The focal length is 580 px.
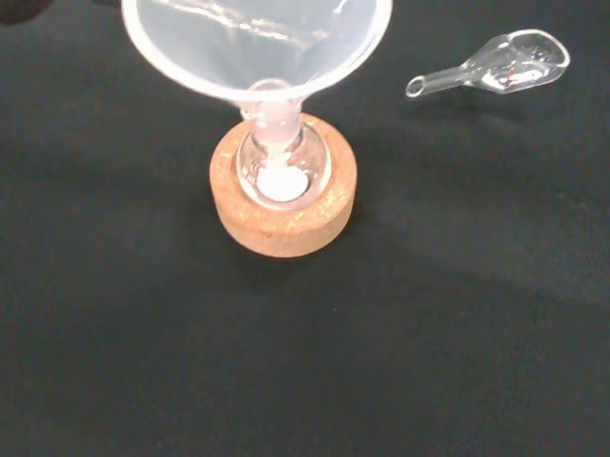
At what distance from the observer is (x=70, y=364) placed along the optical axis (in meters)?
0.287

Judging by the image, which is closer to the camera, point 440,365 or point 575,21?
point 440,365

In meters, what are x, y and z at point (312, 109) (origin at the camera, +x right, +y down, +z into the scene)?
(0.003, -0.075, 0.364)

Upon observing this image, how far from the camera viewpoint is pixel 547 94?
0.374 metres

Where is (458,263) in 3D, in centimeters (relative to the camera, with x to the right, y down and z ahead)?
(8.3, 1.9, 31.9)

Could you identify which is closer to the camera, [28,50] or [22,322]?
[22,322]

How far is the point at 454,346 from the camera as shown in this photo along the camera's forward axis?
11.72 inches

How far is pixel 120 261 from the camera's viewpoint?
31.2cm

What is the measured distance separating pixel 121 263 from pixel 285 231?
92 millimetres

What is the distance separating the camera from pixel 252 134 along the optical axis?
275 mm

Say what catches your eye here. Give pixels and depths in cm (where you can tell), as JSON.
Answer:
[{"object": "small glass scoop", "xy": [496, 69]}, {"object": "round-bottom flask", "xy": [283, 173], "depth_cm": 29.7}]

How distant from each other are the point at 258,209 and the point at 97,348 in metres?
0.105

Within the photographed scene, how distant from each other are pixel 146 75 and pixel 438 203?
19.9 centimetres

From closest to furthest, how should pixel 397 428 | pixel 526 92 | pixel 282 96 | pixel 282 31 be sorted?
pixel 282 96
pixel 282 31
pixel 397 428
pixel 526 92

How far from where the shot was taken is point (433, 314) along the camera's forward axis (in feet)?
1.000

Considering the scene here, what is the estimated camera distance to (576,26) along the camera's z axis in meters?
0.403

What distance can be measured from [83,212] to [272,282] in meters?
0.113

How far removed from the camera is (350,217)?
0.330 metres
